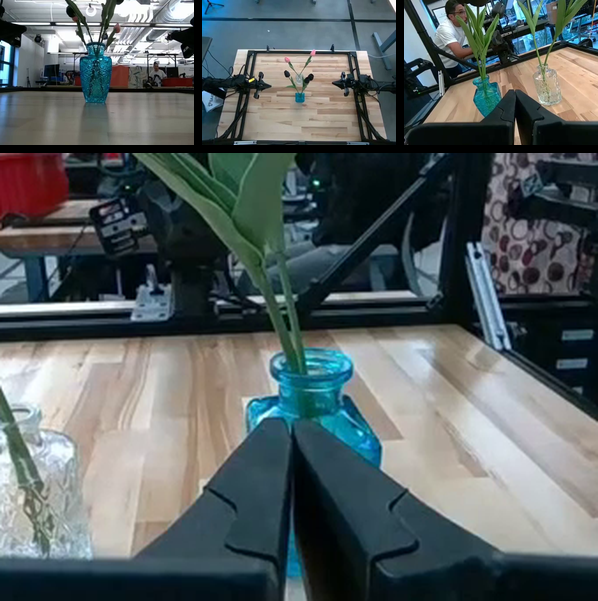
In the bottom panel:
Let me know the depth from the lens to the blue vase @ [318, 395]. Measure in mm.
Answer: 306
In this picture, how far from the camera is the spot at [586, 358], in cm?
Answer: 84.2
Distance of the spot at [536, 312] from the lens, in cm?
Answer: 81.1
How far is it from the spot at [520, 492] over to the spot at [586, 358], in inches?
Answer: 19.2
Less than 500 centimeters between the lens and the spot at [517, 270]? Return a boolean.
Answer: True
